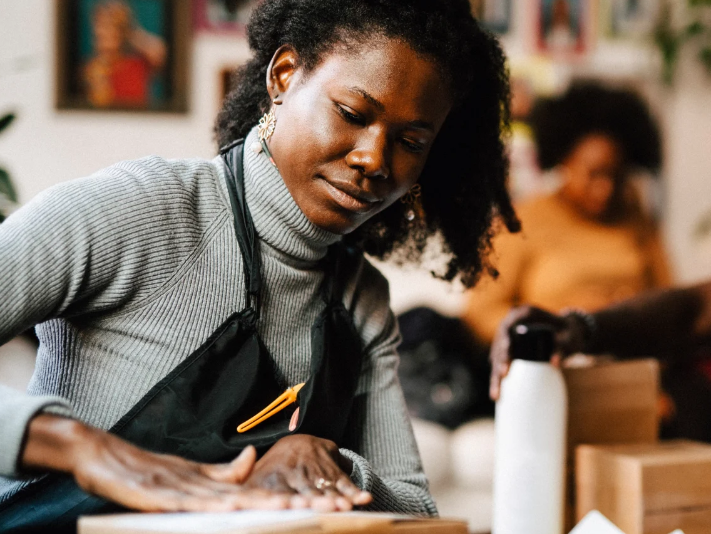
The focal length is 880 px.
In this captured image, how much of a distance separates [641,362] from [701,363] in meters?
1.84

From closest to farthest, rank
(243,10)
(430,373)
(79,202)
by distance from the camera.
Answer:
(79,202) < (430,373) < (243,10)

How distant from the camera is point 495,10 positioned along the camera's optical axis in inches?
129

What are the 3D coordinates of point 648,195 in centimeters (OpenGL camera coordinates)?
(114, 28, -337)

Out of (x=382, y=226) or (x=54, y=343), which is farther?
(x=382, y=226)

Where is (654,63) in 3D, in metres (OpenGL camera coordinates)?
(1.20, 0.81, -3.46)

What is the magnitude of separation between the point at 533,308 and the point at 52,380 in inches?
25.9

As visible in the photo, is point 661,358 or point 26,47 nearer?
point 661,358

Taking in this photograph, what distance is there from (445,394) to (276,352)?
1653 millimetres

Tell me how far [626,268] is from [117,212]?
7.63 feet

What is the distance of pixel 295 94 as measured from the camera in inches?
37.6

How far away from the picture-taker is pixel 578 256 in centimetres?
284

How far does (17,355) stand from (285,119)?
154 cm

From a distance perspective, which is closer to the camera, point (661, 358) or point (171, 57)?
point (661, 358)

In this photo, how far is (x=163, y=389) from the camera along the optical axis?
2.80 feet

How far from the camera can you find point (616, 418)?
1.20 metres

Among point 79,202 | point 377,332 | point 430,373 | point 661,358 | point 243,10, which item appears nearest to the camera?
point 79,202

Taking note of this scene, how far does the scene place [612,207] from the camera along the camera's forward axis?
9.78ft

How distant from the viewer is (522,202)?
3121mm

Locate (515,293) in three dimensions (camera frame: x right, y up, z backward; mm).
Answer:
(505, -82, -2758)

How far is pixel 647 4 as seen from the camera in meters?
3.45

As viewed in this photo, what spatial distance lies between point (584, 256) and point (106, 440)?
2.35 meters

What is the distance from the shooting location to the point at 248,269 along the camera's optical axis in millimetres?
951
